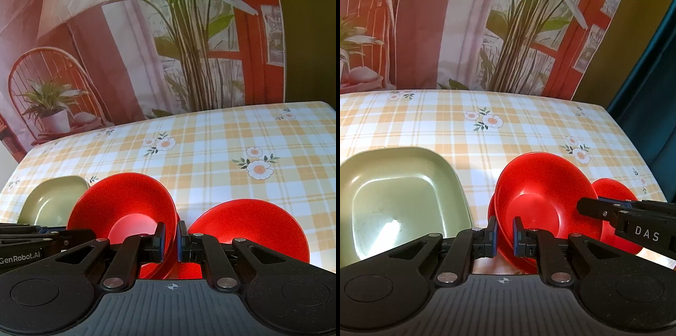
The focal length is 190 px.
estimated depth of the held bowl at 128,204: 0.204 m
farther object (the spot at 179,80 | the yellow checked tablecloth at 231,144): the spot at 179,80
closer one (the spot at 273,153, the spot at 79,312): the spot at 79,312
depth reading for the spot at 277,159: 0.268 m
